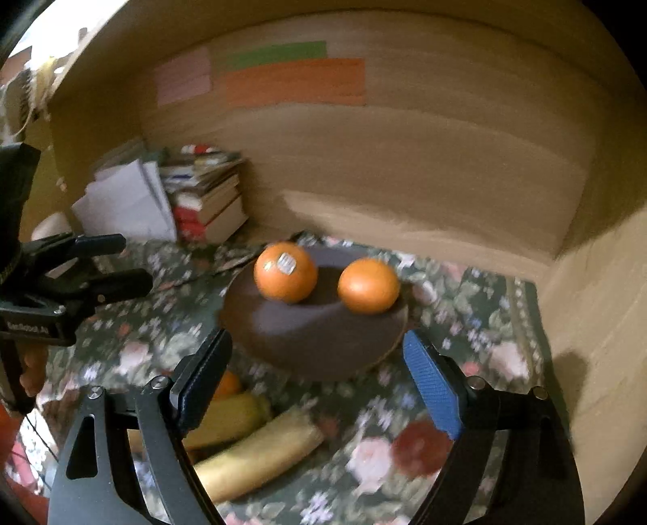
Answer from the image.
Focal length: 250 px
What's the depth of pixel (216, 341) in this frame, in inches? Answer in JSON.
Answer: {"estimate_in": 3.9}
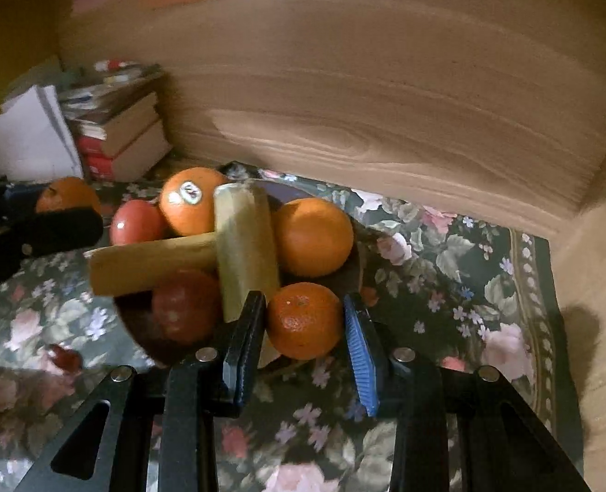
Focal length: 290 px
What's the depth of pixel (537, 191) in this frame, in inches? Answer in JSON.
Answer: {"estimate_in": 8.5}
